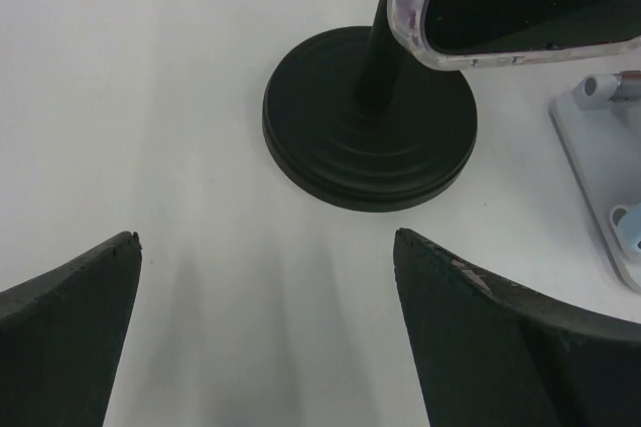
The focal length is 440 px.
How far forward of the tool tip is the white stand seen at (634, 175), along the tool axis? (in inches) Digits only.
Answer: 2.4
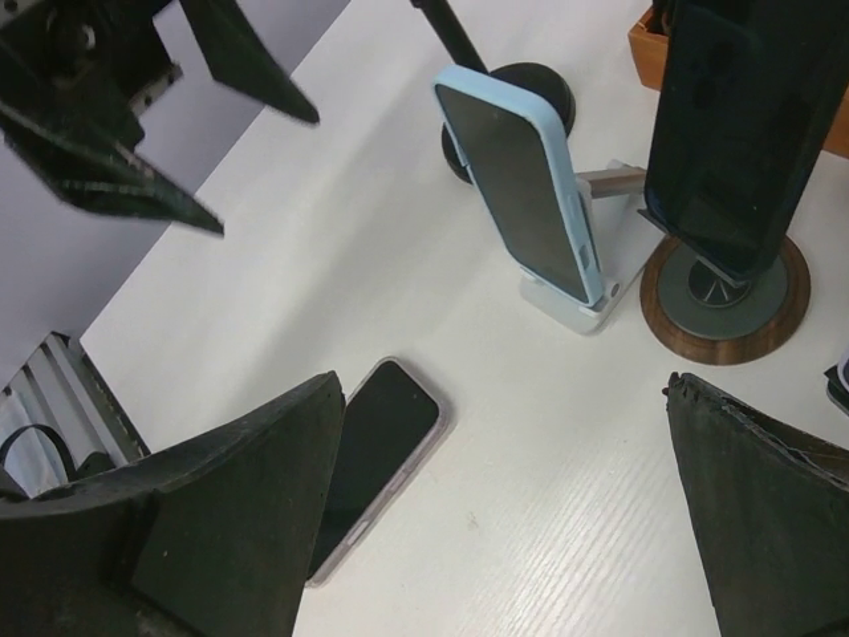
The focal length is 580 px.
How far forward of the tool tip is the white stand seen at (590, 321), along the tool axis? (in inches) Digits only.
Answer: 5.7
